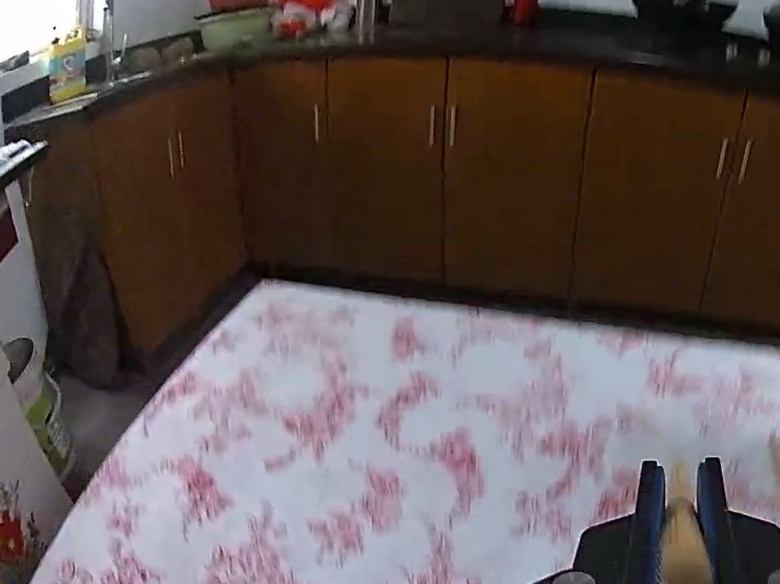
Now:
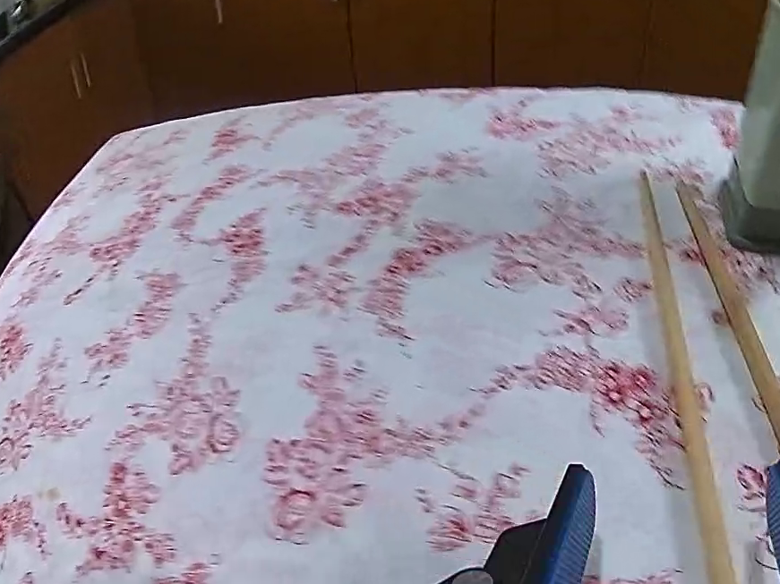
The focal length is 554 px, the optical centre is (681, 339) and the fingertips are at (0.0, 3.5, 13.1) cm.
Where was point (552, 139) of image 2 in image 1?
[701, 399]
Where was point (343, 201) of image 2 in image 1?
[542, 438]
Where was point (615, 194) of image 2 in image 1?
[754, 455]
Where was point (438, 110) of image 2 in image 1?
[602, 355]
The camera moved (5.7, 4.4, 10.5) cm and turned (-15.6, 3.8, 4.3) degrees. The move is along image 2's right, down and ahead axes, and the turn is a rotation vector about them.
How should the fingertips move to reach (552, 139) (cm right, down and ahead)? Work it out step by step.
Match in image 1: (701, 399)
Lens distortion: too large to triangulate
Depth by eye: about 27.8 cm
Right of the camera: about -6.9 cm
Down from the camera: about -10.8 cm
From the fingertips = (right, down, depth) - fingertips = (-6.9, -10.8, 27.8) - (0.0, 3.5, 13.1) = (-6.9, -14.3, 14.7) cm
If I closed now, would that point be between the fingertips? no
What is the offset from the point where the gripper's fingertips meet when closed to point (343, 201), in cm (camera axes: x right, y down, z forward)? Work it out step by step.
Match in image 1: (542, 438)
Lens distortion: too large to triangulate
Depth by eye: about 22.1 cm
Right of the camera: about -16.0 cm
Down from the camera: about -6.5 cm
From the fingertips = (right, down, depth) - fingertips = (-16.0, -6.5, 22.1) - (0.0, 3.5, 13.1) = (-16.0, -10.0, 9.0) cm
If I closed now, would that point be between the fingertips? no
